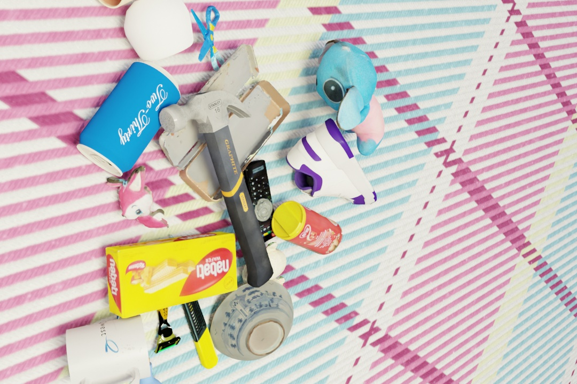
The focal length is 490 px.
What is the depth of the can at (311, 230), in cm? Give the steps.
Endpoints: (273, 212), (338, 245)
Actual size: about 12.6 cm
Apparent size = sqrt((338 - 273)^2 + (245 - 212)^2) = 73 px
Depth = focal length * actual size / apparent size = 490 * 12.6 / 73 = 84.6 cm
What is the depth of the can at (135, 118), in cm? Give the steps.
Endpoints: (164, 69), (96, 165)
Actual size: about 15.8 cm
Apparent size = sqrt((164 - 96)^2 + (165 - 69)^2) = 118 px
Depth = focal length * actual size / apparent size = 490 * 15.8 / 118 = 65.6 cm
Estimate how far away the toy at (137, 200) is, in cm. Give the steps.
Endpoints: (135, 167), (162, 228)
Actual size: about 9.1 cm
Apparent size = sqrt((162 - 135)^2 + (228 - 167)^2) = 67 px
Depth = focal length * actual size / apparent size = 490 * 9.1 / 67 = 66.6 cm
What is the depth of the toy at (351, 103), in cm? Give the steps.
Endpoints: (344, 41), (361, 154)
Actual size: about 19.3 cm
Apparent size = sqrt((361 - 344)^2 + (154 - 41)^2) = 114 px
Depth = focal length * actual size / apparent size = 490 * 19.3 / 114 = 83.0 cm
